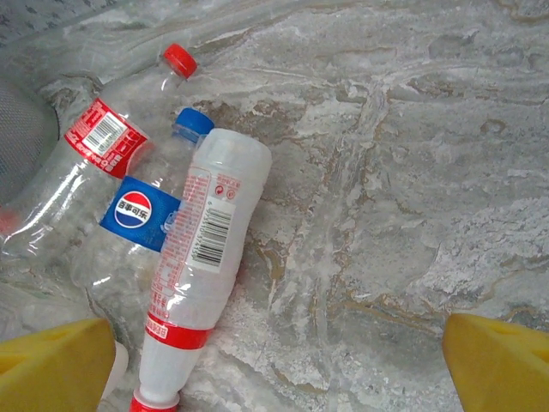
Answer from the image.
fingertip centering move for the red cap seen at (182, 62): 8cm left, 6cm up
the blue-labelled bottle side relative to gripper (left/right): left
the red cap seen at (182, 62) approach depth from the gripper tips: 26cm
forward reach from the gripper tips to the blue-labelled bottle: 14cm
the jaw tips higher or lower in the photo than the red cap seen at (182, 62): lower
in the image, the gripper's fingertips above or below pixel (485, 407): above
